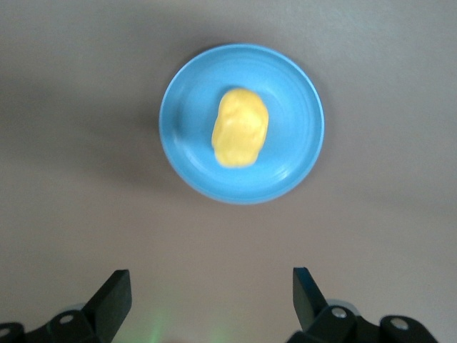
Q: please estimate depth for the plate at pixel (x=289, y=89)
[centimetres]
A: It's 31.1cm away.
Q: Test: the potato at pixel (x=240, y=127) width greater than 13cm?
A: no
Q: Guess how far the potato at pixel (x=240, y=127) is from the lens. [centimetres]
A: Estimated at 29.3cm.
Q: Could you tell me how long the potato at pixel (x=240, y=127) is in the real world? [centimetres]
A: 8.7cm end to end.
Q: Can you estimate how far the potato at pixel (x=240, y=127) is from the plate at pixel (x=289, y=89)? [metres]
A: Approximately 0.074m.
